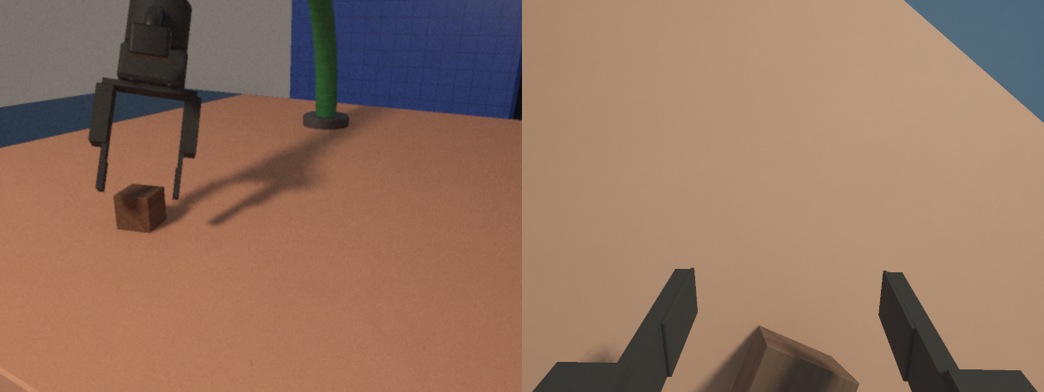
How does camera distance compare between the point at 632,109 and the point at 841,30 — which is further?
the point at 841,30

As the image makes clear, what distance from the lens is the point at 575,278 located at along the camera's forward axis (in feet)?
0.485

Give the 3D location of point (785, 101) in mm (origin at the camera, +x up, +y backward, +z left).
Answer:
(48, -176, -1)

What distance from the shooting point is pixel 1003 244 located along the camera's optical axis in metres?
0.180

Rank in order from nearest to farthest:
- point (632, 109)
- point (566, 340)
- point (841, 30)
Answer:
point (566, 340)
point (632, 109)
point (841, 30)

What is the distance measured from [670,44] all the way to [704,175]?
0.069 meters

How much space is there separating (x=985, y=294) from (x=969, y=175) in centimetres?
6.1

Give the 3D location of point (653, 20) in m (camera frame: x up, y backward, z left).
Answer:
(0.087, -0.173, 0.065)

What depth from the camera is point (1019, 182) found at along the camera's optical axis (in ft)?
0.617

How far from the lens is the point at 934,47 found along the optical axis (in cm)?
19.5

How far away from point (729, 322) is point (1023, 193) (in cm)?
16.8

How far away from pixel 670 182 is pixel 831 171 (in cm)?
7.7

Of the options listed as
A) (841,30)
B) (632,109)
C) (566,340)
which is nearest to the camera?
(566,340)

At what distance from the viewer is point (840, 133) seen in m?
0.178

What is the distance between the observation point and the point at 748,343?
0.153 meters

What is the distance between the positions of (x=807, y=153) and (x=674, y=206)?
0.068 m

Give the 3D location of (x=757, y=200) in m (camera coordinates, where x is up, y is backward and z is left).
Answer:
(-0.002, -0.165, 0.012)

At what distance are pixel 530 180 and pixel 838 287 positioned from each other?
0.146 m

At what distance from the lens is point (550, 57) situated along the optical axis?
0.163m

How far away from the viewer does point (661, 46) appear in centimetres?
17.2

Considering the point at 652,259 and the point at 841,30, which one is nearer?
the point at 652,259

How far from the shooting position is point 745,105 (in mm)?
173
